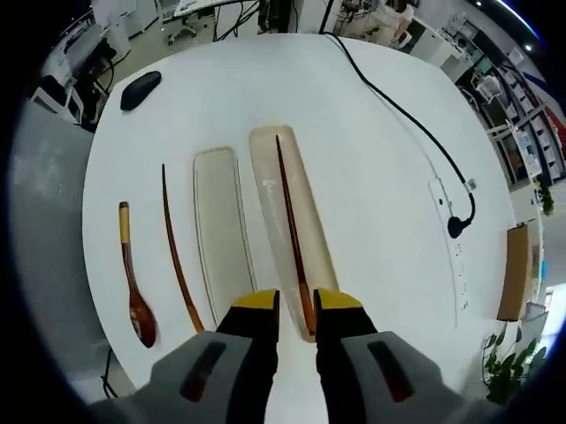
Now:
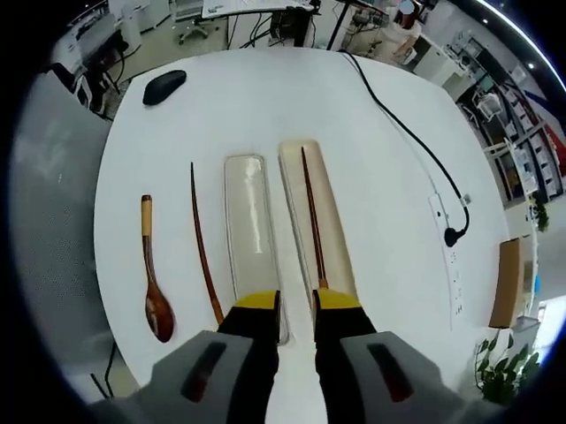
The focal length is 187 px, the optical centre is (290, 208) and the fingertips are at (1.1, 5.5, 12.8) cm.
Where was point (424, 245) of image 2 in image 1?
[425, 236]
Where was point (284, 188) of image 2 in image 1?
[255, 181]
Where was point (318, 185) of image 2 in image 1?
[294, 176]
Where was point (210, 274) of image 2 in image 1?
[184, 279]
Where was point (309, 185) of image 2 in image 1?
[285, 176]
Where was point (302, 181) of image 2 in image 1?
[277, 173]
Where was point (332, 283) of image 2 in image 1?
[311, 281]
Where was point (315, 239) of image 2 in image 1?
[292, 235]
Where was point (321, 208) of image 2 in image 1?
[297, 200]
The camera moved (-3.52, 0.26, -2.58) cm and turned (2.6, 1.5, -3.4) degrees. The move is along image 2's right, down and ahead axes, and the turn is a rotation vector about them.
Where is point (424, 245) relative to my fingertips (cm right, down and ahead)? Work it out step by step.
In image 1: (425, 236)
Lens distortion: too large to triangulate
Estimated depth ≈ 25.9 cm
Right of the camera ≈ 23.3 cm
Down from the camera ≈ 6.4 cm
From the fingertips = (right, down, depth) - fingertips = (23.3, 6.4, 25.9) - (1.1, 5.5, 12.8) = (22.2, 0.9, 13.1) cm
Between the fingers? no
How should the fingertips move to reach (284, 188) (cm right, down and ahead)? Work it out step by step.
In image 1: (255, 181)
Lens distortion: small
Corrected for the turn = (255, 181) rotated by (-2.6, -1.5, 3.4) degrees = (252, 187)
Disparity in x = 252 - 284 = -32 px
Pixels from centre = 252 - 290 = -38 px
Depth = (focal length · move right - pixels from centre · move ahead) / disparity = (187 · (-3.52) - (-38) · (-2.58)) / (-32) = (-658.24 - 98.04) / (-32) = -756.28 / (-32) = 23.6 cm
Right of the camera = (x - centre x) · depth / focal length = (284 - 290) · 23.6 / 187 = -0.8 cm
Down from the camera = (y - centre y) · depth / focal length = (188 - 208) · 23.6 / 187 = -2.5 cm
From the fingertips = (right, down, depth) - fingertips = (-0.8, -2.5, 23.6) - (1.1, 5.5, 12.8) = (-1.9, -8.0, 10.8) cm
Between the fingers? no
